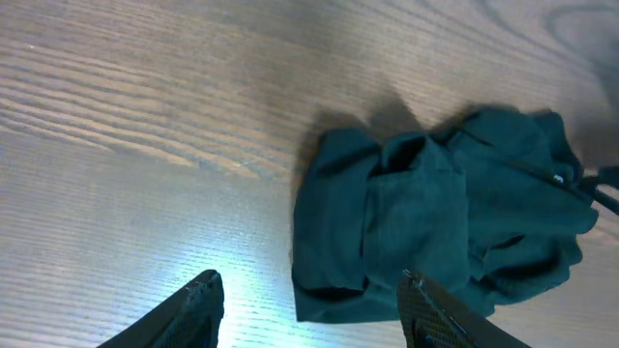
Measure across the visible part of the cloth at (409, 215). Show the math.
True size: about 27.8 cm
Edge pixels: (294, 222), (590, 205)
Size in the image = sqrt((590 - 294)^2 + (222 - 205)^2) = 296 px
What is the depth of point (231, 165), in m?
0.303
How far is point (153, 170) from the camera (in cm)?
29.1
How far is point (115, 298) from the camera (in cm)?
28.1
